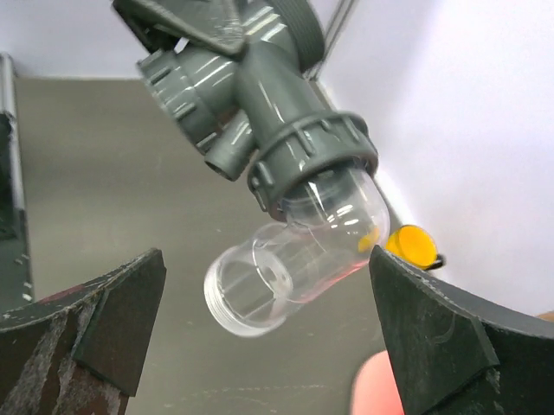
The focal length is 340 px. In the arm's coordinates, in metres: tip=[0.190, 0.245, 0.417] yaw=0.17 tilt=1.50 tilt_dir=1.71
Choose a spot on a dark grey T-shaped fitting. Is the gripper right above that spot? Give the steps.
Dark grey T-shaped fitting: at (241, 99)
Spot straight below the gripper: (158, 387)
Gap right in the image ≈ -0.021 m (measured parallel to the ground, though from here the point appears right of the landing spot)
Gap up in the image ≈ 0.092 m
Image right, in the arm's axes = (cos(yaw), sin(yaw)) = (cos(0.17), sin(0.17)) = (0.986, 0.169)
Image up, in the arm's axes = (-sin(yaw), cos(yaw)) = (-0.169, 0.986)
Move = gap right × image right + gap up × image up = -0.021 × (0.986, 0.169) + 0.092 × (-0.169, 0.986) = (-0.036, 0.087) m
Target = tip + move = (0.190, 0.245) + (-0.036, 0.087) = (0.154, 0.332) m
Distance to move = √((-0.036)² + 0.087²) = 0.094 m
Lined up (within 0.02 m)? 0.094 ≥ 0.02, so no
